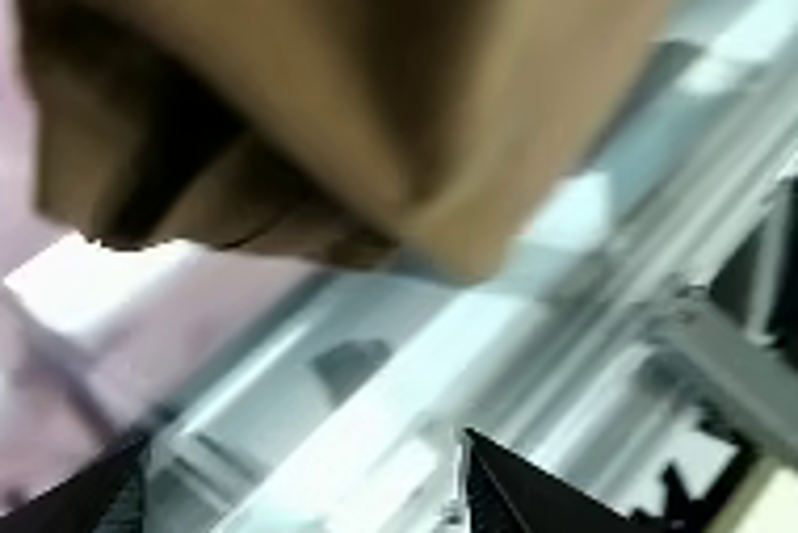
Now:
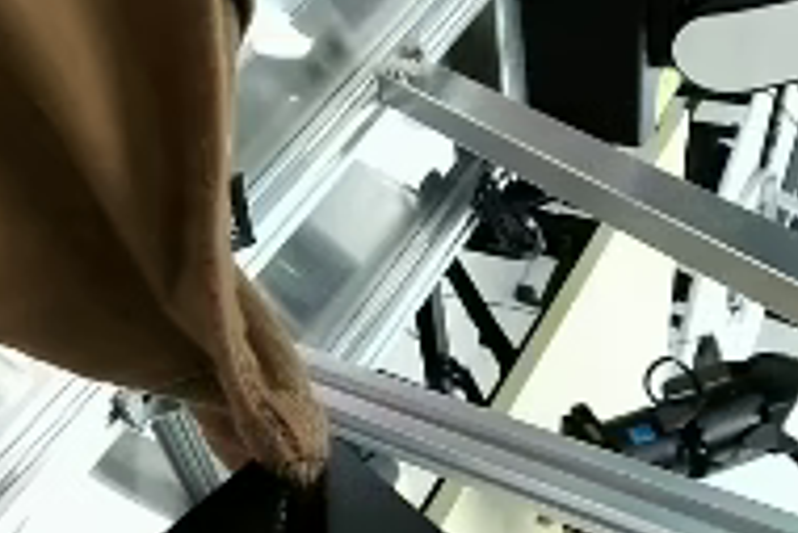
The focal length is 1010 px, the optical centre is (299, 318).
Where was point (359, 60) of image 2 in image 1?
[625, 290]
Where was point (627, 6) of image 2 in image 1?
out of view
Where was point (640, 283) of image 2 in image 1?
out of view
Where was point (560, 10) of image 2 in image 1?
out of view
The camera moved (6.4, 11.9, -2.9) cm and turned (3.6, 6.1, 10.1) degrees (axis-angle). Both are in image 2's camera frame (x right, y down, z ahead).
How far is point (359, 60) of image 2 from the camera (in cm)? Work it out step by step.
In image 1: (625, 290)
Lens distortion: small
Without the rotation = (625, 290) rotated by (-3.6, -6.1, -10.1) degrees = (506, 307)
Parallax in y = 307 − 60 = 247 px
Pixels from centre = 307 − 318 = -11 px
Depth = (focal length × move down − pixels from centre × move ahead) ÷ parallax = (1010 × 11.9 − (-11) × (-2.9)) ÷ 247 = (12019 − 31.9) ÷ 247 = 11987.1 ÷ 247 = 48.5 cm
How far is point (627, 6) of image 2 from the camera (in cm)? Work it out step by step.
In image 1: out of view, so can't triangulate
Estimated depth ≈ 54.9 cm
